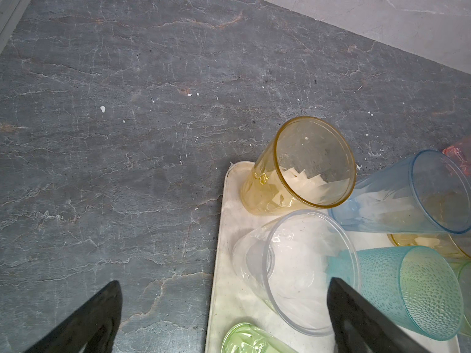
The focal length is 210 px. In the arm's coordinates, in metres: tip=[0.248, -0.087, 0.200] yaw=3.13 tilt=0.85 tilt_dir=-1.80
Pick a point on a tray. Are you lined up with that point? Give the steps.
Tray: at (235, 306)
Where the gripper would land if lowered vertically: (190, 272)
Gap right in the image ≈ 0.058 m
Gap up in the image ≈ -0.037 m
Image right, in the arm's axes = (cos(yaw), sin(yaw)) = (cos(3.13), sin(3.13)) = (-1.000, 0.012)
Image up, in the arm's axes = (-sin(yaw), cos(yaw)) = (-0.012, -1.000)
Move = gap right × image right + gap up × image up = 0.058 × (-1.000, 0.012) + (-0.037) × (-0.012, -1.000) = (-0.058, 0.038) m
New position = tip + move = (0.248, -0.087) + (-0.058, 0.038) = (0.190, -0.049) m
Length of the move = √((-0.058)² + 0.038²) = 0.069 m
Lined up (within 0.02 m)? 0.069 ≥ 0.02, so no
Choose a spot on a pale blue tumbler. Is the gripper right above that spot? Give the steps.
Pale blue tumbler: at (416, 197)
Where the gripper would land if lowered vertically: (190, 272)
Gap right in the image ≈ 0.202 m
Gap up in the image ≈ 0.067 m
Image right, in the arm's axes = (cos(yaw), sin(yaw)) = (cos(3.13), sin(3.13)) = (-1.000, 0.012)
Image up, in the arm's axes = (-sin(yaw), cos(yaw)) = (-0.012, -1.000)
Move = gap right × image right + gap up × image up = 0.202 × (-1.000, 0.012) + 0.067 × (-0.012, -1.000) = (-0.203, -0.065) m
New position = tip + move = (0.248, -0.087) + (-0.203, -0.065) = (0.045, -0.152) m
Length of the move = √((-0.203)² + (-0.065)²) = 0.213 m
Lined up (within 0.02 m)? 0.213 ≥ 0.02, so no
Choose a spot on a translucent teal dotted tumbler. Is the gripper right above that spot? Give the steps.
Translucent teal dotted tumbler: at (410, 284)
Where the gripper would land if lowered vertically: (190, 272)
Gap right in the image ≈ 0.203 m
Gap up in the image ≈ -0.008 m
Image right, in the arm's axes = (cos(yaw), sin(yaw)) = (cos(3.13), sin(3.13)) = (-1.000, 0.012)
Image up, in the arm's axes = (-sin(yaw), cos(yaw)) = (-0.012, -1.000)
Move = gap right × image right + gap up × image up = 0.203 × (-1.000, 0.012) + (-0.008) × (-0.012, -1.000) = (-0.203, 0.010) m
New position = tip + move = (0.248, -0.087) + (-0.203, 0.010) = (0.045, -0.077) m
Length of the move = √((-0.203)² + 0.010²) = 0.203 m
Lined up (within 0.02 m)? 0.203 ≥ 0.02, so no
